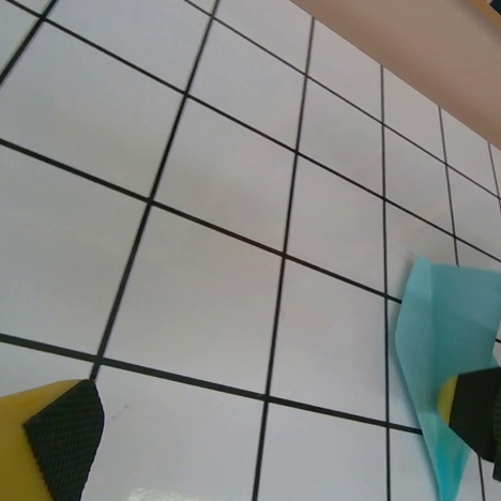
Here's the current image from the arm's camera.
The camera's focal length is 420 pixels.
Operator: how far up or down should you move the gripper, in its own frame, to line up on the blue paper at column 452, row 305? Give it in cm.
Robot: 13.4 down
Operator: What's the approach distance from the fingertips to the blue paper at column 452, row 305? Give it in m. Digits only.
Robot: 0.233
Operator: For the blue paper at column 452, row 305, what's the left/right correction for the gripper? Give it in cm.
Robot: 13.4 to the right
